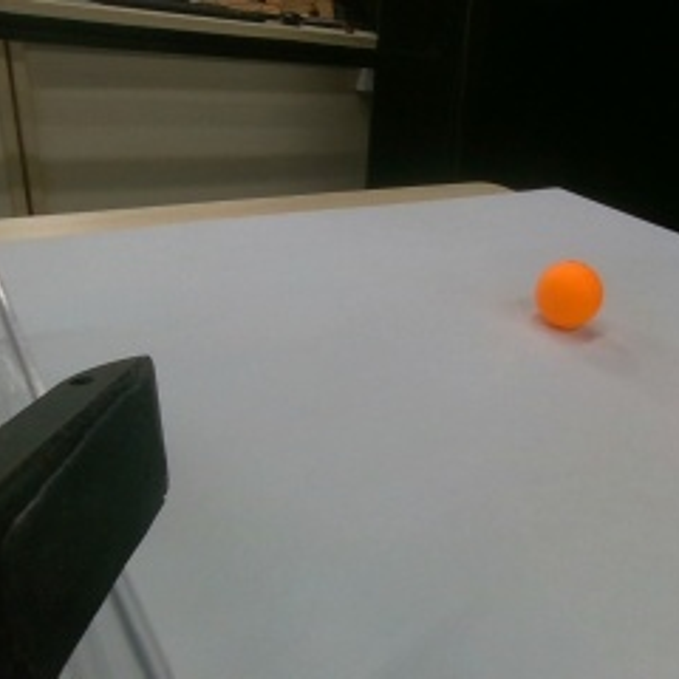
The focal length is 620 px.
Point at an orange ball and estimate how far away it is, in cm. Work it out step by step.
Location: (567, 287)
Edge pixels: (544, 318), (592, 270)
Size in pixels = √((592 - 544)² + (318 - 270)²) = 68 px
True size ≈ 3.9 cm
Depth = focal length × true size / size in pixels = 620 × 3.9 / 68 = 35.6 cm
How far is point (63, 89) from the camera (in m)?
1.329
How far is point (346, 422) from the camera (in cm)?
26.3
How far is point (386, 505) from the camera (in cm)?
22.3
